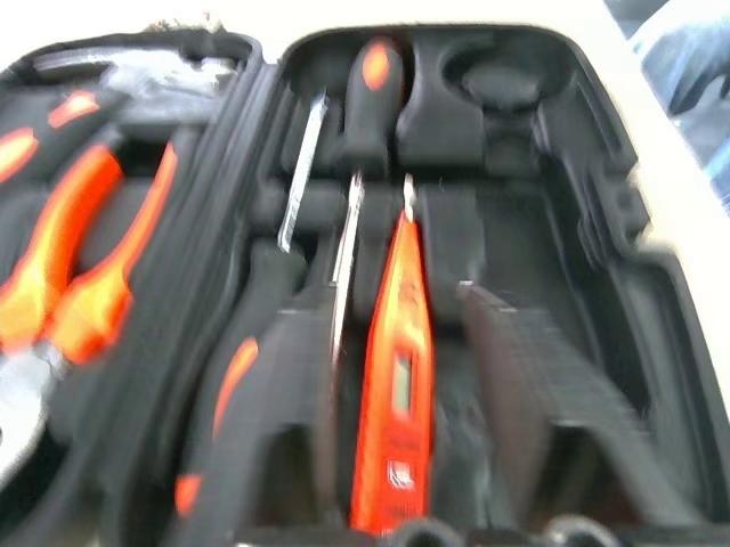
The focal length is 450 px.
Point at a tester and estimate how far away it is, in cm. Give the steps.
Position in the image: (392, 376)
Edge pixels: (366, 353), (433, 357)
Size in the image = sqrt((433 - 366)**2 + (357 - 353)**2) = 67 px
Real size ~ 1.8 cm
Distance = focal length * real size / size in the image = 450 * 1.8 / 67 = 12.1 cm
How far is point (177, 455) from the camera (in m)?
0.115
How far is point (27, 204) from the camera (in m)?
0.170
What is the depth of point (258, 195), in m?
0.167
